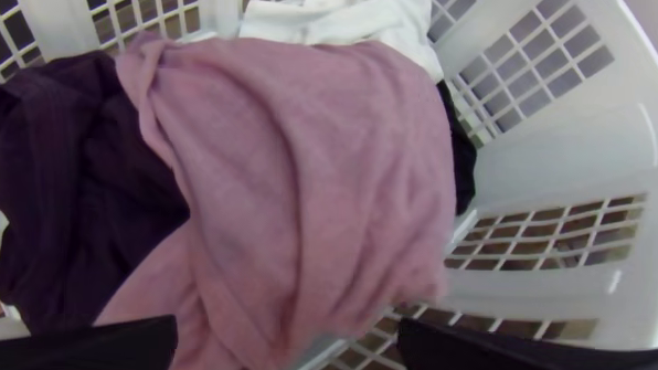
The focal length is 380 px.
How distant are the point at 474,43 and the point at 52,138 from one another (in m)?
0.370

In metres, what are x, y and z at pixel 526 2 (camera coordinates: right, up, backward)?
(0.183, 0.170, -0.287)

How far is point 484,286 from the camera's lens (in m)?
0.252

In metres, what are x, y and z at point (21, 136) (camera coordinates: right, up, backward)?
(-0.171, 0.034, -0.163)

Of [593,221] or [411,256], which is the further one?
[593,221]

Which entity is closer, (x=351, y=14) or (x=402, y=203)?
(x=402, y=203)

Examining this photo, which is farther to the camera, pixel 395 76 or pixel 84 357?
pixel 395 76

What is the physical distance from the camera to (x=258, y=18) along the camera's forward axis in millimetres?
344

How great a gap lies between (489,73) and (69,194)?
1.230ft

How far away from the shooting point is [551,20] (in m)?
0.278

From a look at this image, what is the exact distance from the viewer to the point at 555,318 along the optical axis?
17.5cm

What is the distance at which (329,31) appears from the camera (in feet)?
0.940

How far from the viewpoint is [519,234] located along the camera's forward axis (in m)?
0.293

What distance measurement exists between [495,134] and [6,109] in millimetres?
425

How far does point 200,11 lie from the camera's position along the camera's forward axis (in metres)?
0.326

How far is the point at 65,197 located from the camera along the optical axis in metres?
0.171

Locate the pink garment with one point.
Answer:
(301, 169)

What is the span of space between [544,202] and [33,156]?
38.8 centimetres
